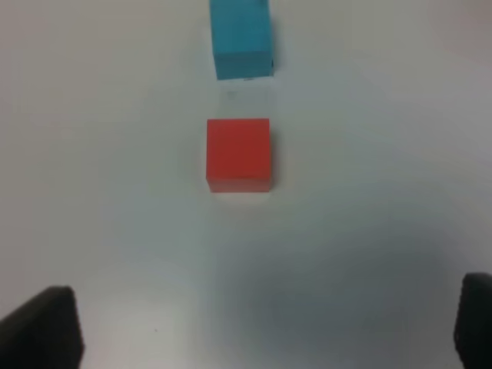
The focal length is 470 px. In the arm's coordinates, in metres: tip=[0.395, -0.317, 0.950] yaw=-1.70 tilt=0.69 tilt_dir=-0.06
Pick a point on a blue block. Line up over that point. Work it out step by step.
Blue block: at (241, 24)
Spot straight below the gripper: (257, 317)
Gap right in the picture ≈ -0.009 m
Gap up in the picture ≈ 0.188 m
Picture right, in the arm's axes = (cos(yaw), sin(yaw)) = (cos(-1.70), sin(-1.70)) = (-0.129, -0.992)
Picture up, in the arm's axes = (-sin(yaw), cos(yaw)) = (0.992, -0.129)
Move = gap right · picture right + gap up · picture up = -0.009 · (-0.129, -0.992) + 0.188 · (0.992, -0.129) = (0.188, -0.015) m
New position = tip + move = (0.395, -0.317) + (0.188, -0.015) = (0.583, -0.332) m
Length of the move = √(0.188² + (-0.015)²) = 0.189 m
Lined up already (within 0.02 m)? 0.189 ≥ 0.02, so no
